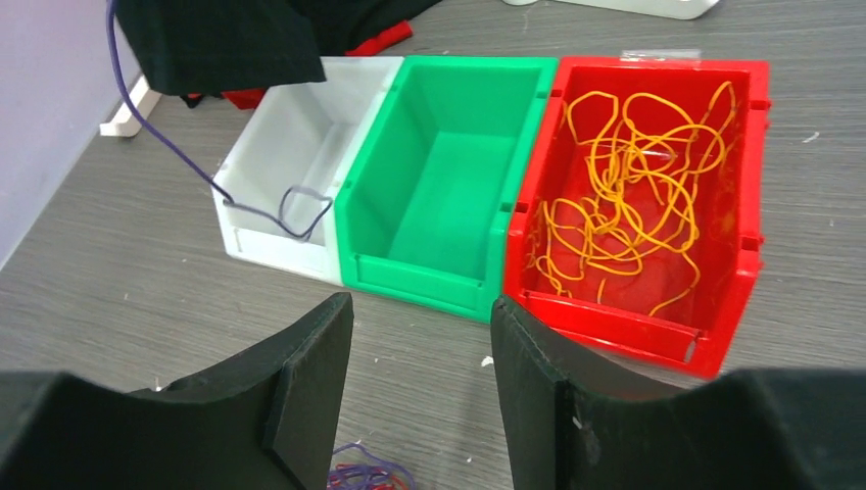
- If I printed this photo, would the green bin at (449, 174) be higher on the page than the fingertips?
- yes
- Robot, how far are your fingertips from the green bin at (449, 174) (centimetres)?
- 24.6 cm
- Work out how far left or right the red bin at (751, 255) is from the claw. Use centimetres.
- 15.7 cm right
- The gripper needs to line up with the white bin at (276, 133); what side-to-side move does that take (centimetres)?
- 12.9 cm left
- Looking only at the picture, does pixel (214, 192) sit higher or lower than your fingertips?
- higher
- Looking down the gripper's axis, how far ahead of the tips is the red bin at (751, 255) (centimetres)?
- 4.9 cm
